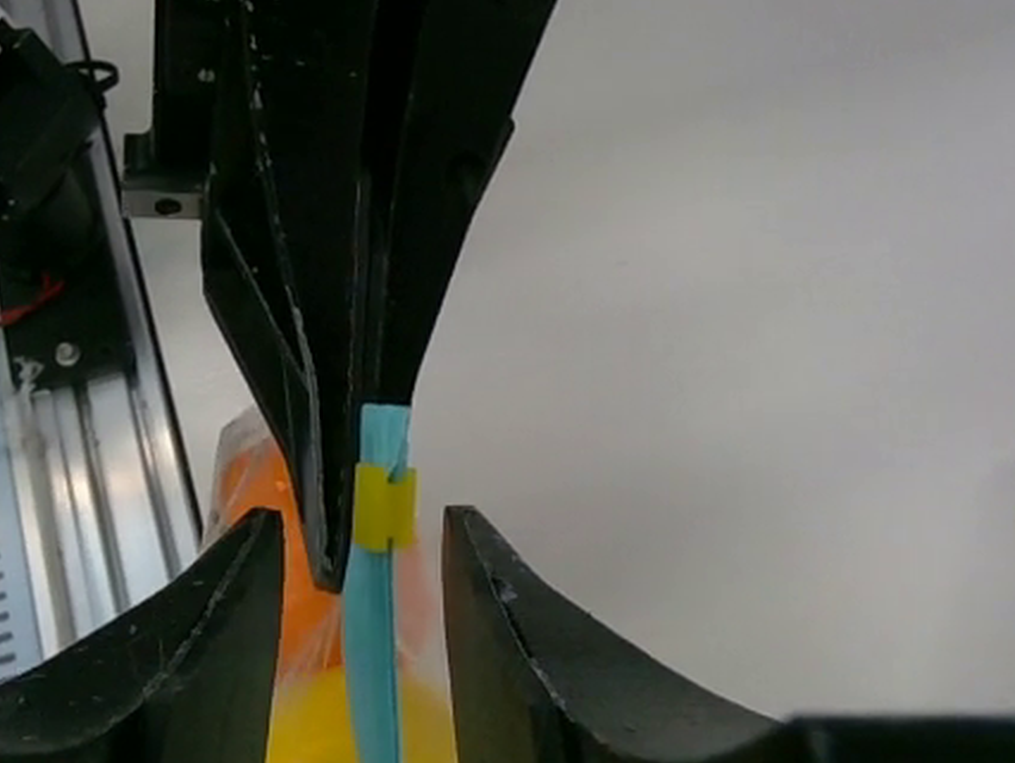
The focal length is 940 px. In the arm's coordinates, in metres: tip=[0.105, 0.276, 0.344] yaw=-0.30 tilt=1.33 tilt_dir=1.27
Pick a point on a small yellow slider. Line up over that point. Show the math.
Small yellow slider: at (382, 511)
Spot straight below the gripper: (362, 566)
Error right in the picture ≈ 0.004 m
Error up in the picture ≈ 0.008 m
Picture right, in the arm's axes = (cos(yaw), sin(yaw)) = (cos(-0.30), sin(-0.30)) = (0.955, -0.296)
Picture up, in the arm's axes = (-sin(yaw), cos(yaw)) = (0.296, 0.955)
Move = error right × picture right + error up × picture up = 0.004 × (0.955, -0.296) + 0.008 × (0.296, 0.955) = (0.006, 0.006) m
New position = tip + move = (0.105, 0.276) + (0.006, 0.006) = (0.111, 0.282) m
Distance to move = √(0.006² + 0.006²) = 0.008 m
Already lined up (within 0.02 m)? 0.008 < 0.02, so yes
